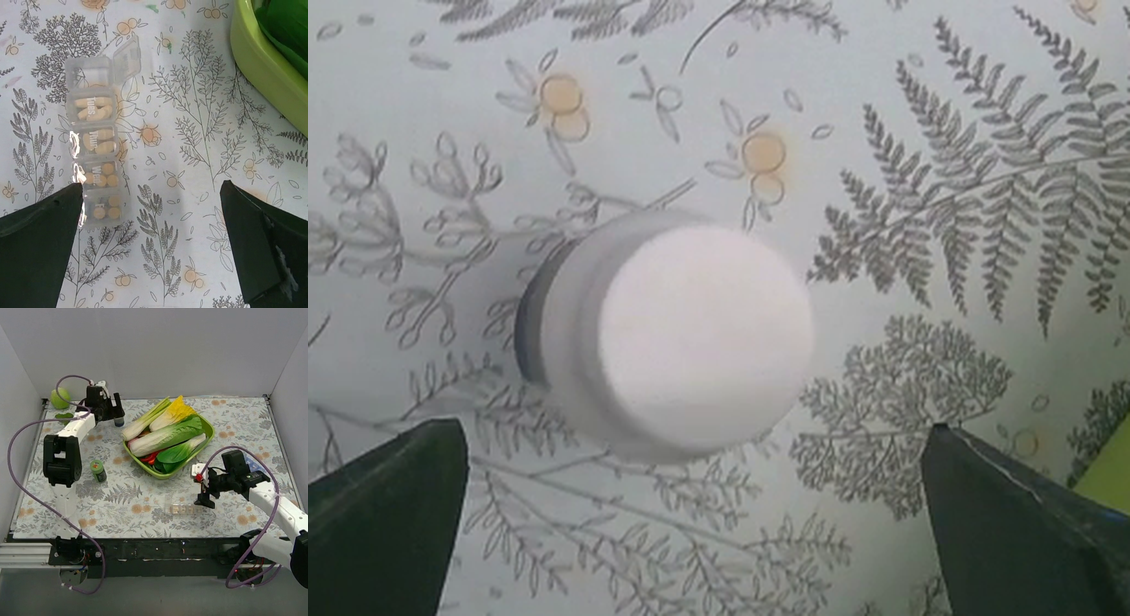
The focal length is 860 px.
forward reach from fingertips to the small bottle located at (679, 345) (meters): 0.008
